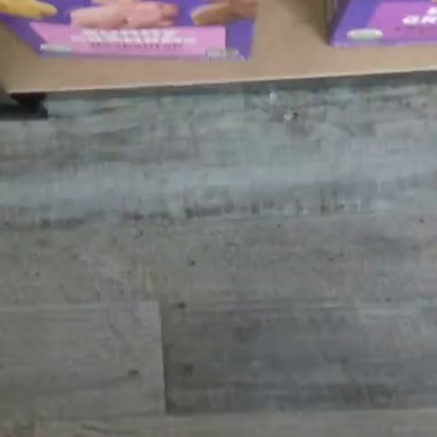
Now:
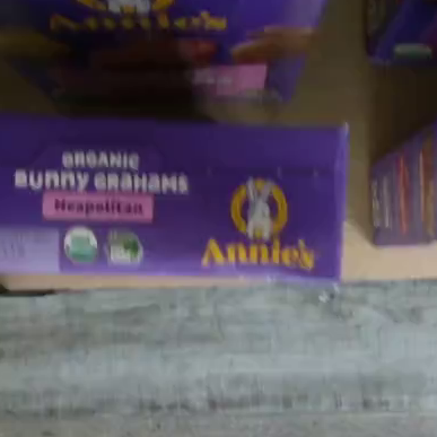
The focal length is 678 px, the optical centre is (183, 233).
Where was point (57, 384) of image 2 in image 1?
[50, 199]
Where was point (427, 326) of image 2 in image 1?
[379, 139]
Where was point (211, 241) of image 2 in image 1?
out of view
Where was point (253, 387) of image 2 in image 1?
[225, 197]
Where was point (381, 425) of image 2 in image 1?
[337, 226]
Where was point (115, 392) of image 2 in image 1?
[102, 204]
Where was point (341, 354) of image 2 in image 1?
[303, 165]
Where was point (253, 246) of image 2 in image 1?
out of view
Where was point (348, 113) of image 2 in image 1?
out of view
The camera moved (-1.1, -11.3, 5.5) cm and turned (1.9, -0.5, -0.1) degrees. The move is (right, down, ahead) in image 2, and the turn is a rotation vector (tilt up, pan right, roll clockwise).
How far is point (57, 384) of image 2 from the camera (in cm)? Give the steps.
Match in image 1: (50, 199)
Lens distortion: small
Corrected for the turn = (50, 199) rotated by (-1.9, 0.5, 0.1) degrees = (56, 221)
Parallax in y = 221 − 384 = -163 px
Pixels from centre = 221 − 233 = -12 px
Depth = (focal length × move down − pixels from centre × move ahead) / parallax = (678 × (-11.3) − (-12) × 5.5) / (-163) = (-7661.4 − (-66)) / (-163) = -7595.4 / (-163) = 46.6 cm
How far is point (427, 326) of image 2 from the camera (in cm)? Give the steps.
Match in image 1: (379, 139)
Lens distortion: small
Corrected for the turn = (379, 139) rotated by (-1.9, 0.5, 0.1) degrees = (385, 162)
Parallax in y = 162 − 326 = -164 px
Pixels from centre = 162 − 233 = -71 px
Depth = (focal length × move down − pixels from centre × move ahead) / parallax = (678 × (-11.3) − (-71) × 5.5) / (-164) = (-7661.4 − (-390.5)) / (-164) = -7270.9 / (-164) = 44.3 cm
